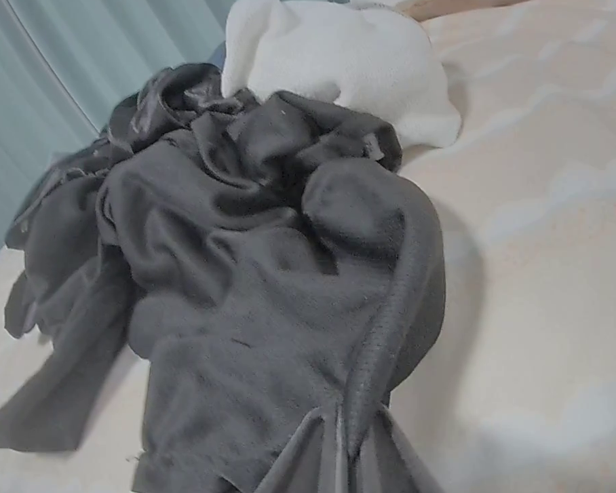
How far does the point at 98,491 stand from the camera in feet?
0.442

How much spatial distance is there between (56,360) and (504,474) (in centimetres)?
21.4

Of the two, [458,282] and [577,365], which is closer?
[577,365]

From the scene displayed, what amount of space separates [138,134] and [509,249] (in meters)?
0.250

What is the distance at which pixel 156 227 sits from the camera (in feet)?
0.607

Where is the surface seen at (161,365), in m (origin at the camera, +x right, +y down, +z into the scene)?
(-0.060, 0.049, 0.136)

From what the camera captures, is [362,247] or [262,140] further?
[262,140]

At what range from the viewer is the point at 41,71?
1.315 metres

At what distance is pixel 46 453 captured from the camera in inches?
6.70

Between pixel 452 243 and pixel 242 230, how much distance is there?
0.096 metres

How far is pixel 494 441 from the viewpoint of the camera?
0.081 m

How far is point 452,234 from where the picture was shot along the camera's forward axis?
0.142m

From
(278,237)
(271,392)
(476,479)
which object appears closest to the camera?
(476,479)

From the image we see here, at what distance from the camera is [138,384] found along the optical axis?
0.585 feet

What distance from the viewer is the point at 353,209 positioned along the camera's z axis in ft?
0.450

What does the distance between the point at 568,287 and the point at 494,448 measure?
0.057 m

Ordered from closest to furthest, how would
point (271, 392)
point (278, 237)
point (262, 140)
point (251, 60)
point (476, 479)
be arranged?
1. point (476, 479)
2. point (271, 392)
3. point (278, 237)
4. point (262, 140)
5. point (251, 60)

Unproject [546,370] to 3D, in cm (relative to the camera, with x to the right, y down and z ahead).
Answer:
(6.8, 3.7, 8.5)

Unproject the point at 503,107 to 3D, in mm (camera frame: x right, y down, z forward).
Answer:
(120, -85, 187)

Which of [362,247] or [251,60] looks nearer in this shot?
[362,247]

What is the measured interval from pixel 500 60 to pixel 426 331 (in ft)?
0.786

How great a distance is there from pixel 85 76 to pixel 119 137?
153.1 centimetres

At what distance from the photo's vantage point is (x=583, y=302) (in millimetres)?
91
